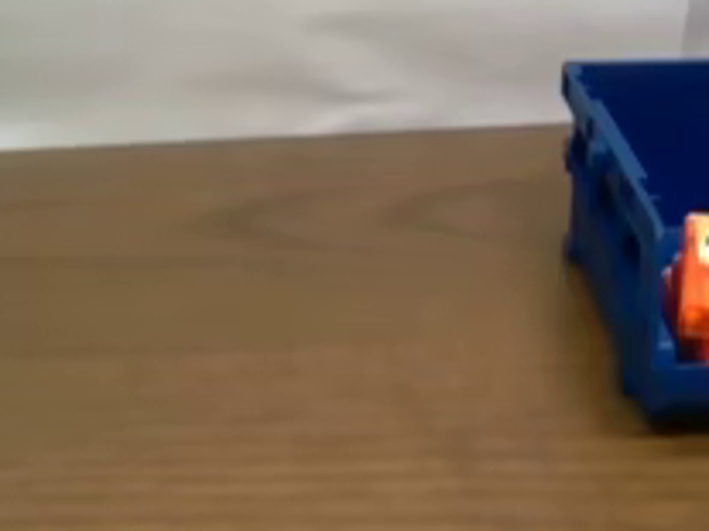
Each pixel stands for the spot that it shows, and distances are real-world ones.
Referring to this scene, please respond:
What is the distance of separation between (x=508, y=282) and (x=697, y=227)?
3.71 inches

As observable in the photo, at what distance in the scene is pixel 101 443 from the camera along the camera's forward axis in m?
0.393

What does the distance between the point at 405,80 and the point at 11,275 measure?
234 millimetres

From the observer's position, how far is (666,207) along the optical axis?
0.502m

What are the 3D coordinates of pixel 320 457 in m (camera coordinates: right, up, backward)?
(-0.011, -0.067, -0.384)

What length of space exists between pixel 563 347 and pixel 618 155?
0.083 meters

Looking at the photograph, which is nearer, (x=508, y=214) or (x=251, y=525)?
(x=251, y=525)

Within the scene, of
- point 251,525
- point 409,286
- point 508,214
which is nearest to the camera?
point 251,525

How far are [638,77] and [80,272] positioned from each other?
0.849 ft

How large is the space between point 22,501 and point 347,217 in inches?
8.79

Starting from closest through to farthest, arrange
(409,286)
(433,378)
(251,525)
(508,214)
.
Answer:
(251,525), (433,378), (409,286), (508,214)

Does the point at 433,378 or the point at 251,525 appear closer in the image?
the point at 251,525

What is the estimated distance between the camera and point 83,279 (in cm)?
49.4

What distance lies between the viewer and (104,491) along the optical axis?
1.218 feet

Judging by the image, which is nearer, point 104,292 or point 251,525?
point 251,525

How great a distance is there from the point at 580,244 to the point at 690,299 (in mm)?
98

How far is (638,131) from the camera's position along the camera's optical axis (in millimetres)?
483

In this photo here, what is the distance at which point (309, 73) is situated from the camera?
1.972ft

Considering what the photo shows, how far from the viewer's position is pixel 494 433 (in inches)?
15.42

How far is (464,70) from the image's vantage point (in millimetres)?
603

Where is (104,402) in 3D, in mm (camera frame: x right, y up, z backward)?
(-92, -51, -414)

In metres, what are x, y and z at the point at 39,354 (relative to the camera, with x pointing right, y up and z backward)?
(-0.125, -0.036, -0.443)

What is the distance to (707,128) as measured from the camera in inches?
19.02
